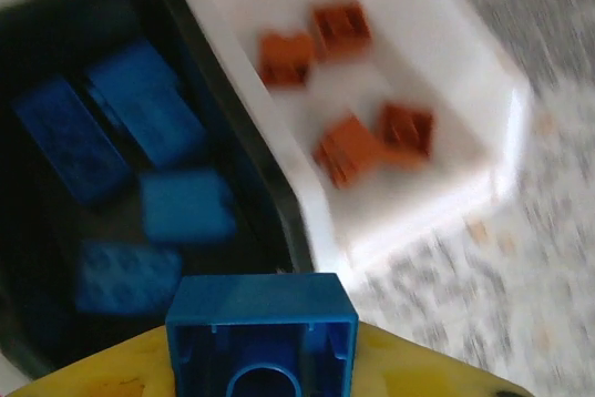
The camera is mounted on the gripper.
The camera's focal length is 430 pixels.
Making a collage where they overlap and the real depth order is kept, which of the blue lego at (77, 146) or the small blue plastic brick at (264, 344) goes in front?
the small blue plastic brick
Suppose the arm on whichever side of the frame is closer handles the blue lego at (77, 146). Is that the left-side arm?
yes
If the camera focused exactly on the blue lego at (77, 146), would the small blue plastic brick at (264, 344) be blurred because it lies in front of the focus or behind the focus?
in front of the focus
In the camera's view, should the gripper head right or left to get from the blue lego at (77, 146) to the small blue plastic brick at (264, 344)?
right
